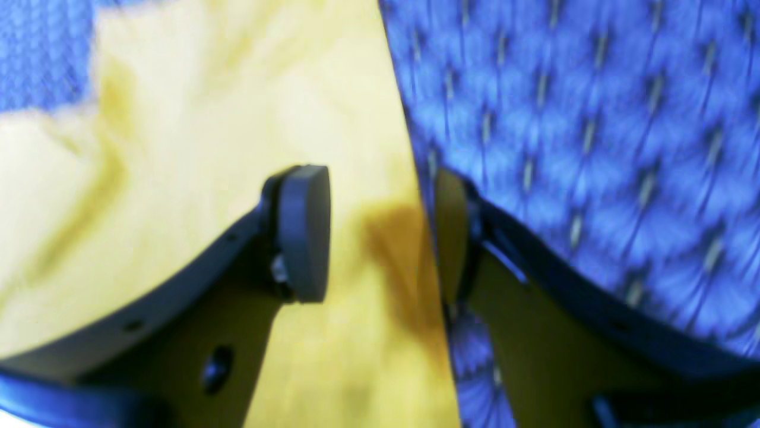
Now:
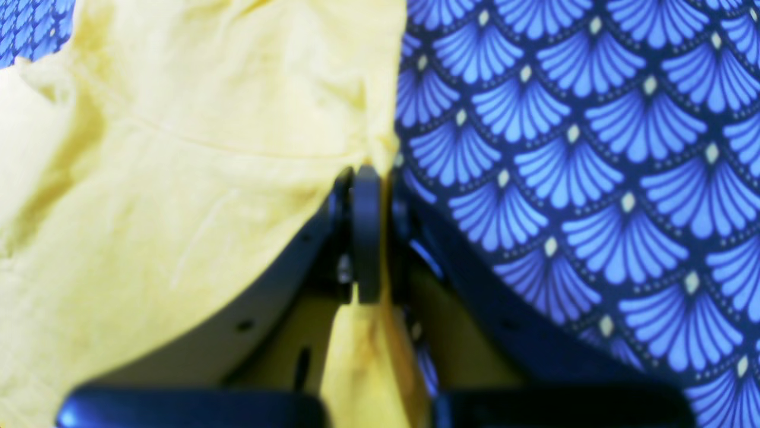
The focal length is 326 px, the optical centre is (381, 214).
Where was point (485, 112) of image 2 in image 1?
[452, 156]
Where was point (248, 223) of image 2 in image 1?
hidden
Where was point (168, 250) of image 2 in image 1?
hidden
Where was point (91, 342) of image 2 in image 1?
hidden
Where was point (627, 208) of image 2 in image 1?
[574, 239]
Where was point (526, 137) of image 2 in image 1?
[487, 178]
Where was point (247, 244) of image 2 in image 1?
hidden
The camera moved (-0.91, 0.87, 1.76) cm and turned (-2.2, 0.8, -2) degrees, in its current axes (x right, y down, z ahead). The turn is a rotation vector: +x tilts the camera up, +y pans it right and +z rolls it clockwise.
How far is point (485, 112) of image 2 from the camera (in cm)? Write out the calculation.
Same point in image 1: (452, 156)
Lens distortion: small
Corrected for the turn = (452, 156) rotated by (2.2, -0.8, 2) degrees = (450, 146)
Disparity in x = 450 - 485 = -35 px
Pixels from centre = 450 - 381 = 69 px
Depth = (focal length · move right - pixels from centre · move ahead) / disparity = (326 · (-0.91) - 69 · 1.76) / (-35) = (-296.66 - 121.44) / (-35) = -418.1 / (-35) = 11.9 cm
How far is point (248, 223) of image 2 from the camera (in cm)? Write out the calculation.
Same point in image 1: hidden, so can't triangulate
Estimated depth ≈ 12.9 cm
